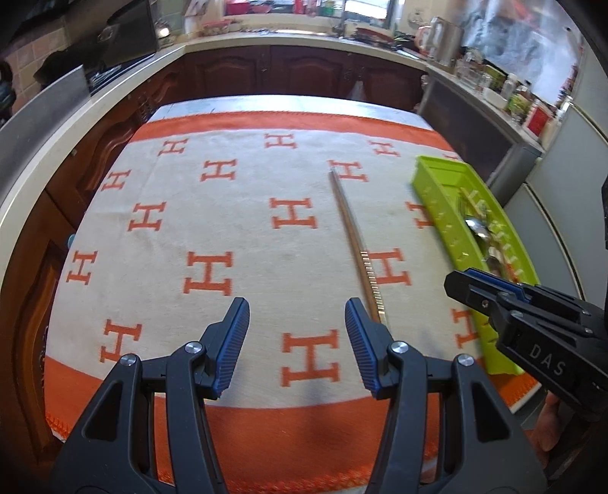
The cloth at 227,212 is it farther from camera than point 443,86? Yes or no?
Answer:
No.
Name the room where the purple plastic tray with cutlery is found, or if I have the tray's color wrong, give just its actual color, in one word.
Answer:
Green
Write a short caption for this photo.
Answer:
Robot grippers over a kitchen table
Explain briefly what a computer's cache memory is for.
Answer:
It keeps frequently used data close to the processor so it can be accessed faster.
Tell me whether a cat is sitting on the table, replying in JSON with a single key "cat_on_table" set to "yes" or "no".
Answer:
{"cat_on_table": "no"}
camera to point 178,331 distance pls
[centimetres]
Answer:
About 16.9 cm.
